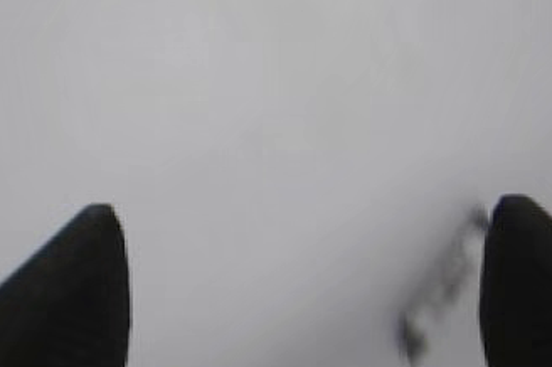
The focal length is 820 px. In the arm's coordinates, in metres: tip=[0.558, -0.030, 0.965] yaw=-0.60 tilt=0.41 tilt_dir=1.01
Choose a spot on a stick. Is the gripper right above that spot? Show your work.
Stick: at (443, 293)
Spot straight below the gripper: (311, 149)
Gap right in the image ≈ 0.049 m
Gap up in the image ≈ -0.054 m
Image right, in the arm's axes = (cos(yaw), sin(yaw)) = (cos(-0.60), sin(-0.60)) = (0.825, -0.565)
Image up, in the arm's axes = (-sin(yaw), cos(yaw)) = (0.565, 0.825)
Move = gap right · image right + gap up · image up = 0.049 · (0.825, -0.565) + (-0.054) · (0.565, 0.825) = (0.010, -0.072) m
Target = tip + move = (0.558, -0.030) + (0.010, -0.072) = (0.568, -0.102) m
Length of the move = √(0.010² + (-0.072)²) = 0.073 m
Lined up (within 0.02 m)? 0.073 ≥ 0.02, so no
